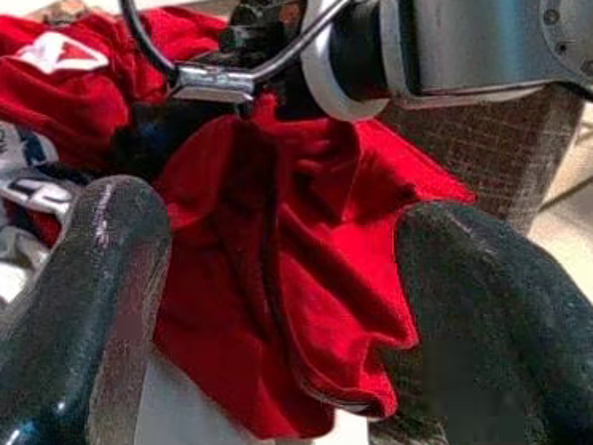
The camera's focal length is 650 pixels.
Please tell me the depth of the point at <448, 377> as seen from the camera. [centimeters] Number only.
9.1
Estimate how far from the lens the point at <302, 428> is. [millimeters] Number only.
333
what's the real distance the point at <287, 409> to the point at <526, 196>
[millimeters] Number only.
324
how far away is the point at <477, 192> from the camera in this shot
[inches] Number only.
22.6
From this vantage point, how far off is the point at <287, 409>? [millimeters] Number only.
326
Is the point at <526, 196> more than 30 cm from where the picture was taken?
yep
